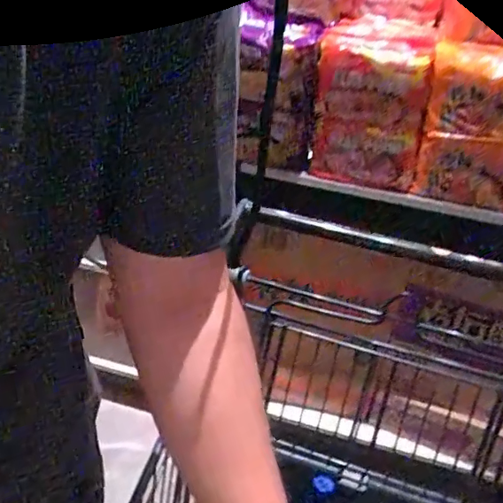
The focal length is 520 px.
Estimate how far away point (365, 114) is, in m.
0.949
